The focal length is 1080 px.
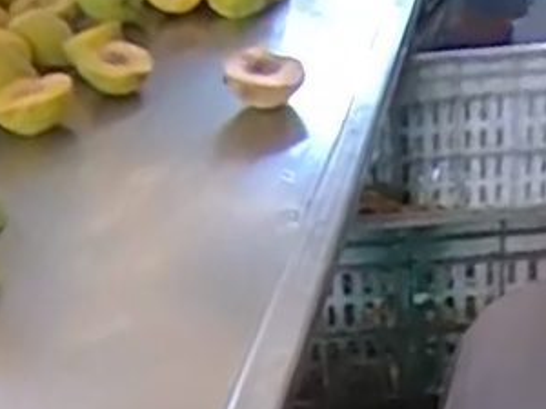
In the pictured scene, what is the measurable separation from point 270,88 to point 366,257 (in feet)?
0.68

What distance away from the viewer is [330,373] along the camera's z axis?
983 mm

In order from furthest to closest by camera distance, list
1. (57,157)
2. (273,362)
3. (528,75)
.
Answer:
(528,75), (57,157), (273,362)

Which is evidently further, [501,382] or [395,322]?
[395,322]

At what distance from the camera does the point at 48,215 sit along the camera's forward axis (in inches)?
27.31

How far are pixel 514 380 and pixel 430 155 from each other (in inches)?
30.27

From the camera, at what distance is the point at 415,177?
4.118 feet

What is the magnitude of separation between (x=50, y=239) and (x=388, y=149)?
2.050 feet

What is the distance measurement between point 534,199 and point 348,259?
409 millimetres

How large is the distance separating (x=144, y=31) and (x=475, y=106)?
0.36m

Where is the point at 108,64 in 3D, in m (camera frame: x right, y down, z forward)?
(-0.131, -0.112, 0.861)

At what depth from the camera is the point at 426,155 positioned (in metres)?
1.23

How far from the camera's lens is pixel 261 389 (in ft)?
1.50

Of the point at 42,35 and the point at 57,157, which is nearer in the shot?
the point at 57,157

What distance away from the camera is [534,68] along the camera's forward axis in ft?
3.69

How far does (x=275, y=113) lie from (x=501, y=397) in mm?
355

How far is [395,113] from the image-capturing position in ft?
3.94

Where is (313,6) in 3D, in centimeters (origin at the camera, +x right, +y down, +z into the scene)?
(6.0, -29.0, 159.3)

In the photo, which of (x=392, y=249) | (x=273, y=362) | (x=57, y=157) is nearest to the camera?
(x=273, y=362)

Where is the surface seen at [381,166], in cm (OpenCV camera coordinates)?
(12.6, -4.4, 126.0)

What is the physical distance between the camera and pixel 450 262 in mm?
911

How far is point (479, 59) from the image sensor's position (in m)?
1.13
